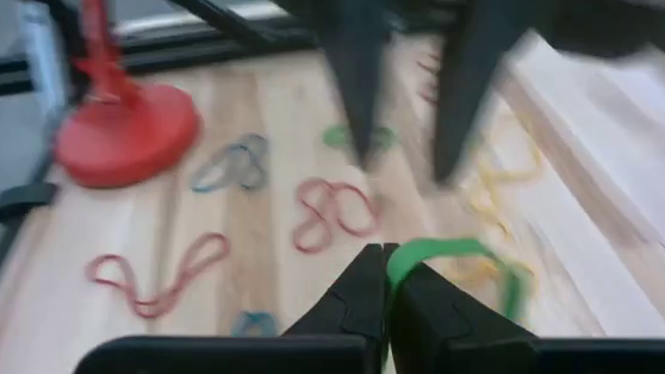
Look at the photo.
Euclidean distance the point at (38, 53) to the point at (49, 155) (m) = 0.121
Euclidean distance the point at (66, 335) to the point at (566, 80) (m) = 0.548
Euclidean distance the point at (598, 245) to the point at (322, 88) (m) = 0.329
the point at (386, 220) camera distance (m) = 0.331
